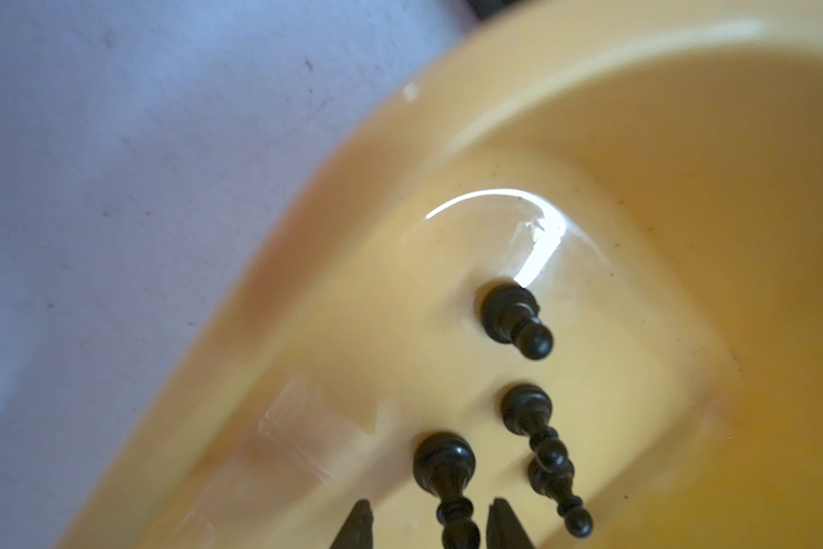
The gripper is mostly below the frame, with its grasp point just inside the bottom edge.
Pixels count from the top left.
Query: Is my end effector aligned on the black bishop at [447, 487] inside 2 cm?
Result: yes
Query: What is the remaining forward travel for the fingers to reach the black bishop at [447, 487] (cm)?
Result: 1.1
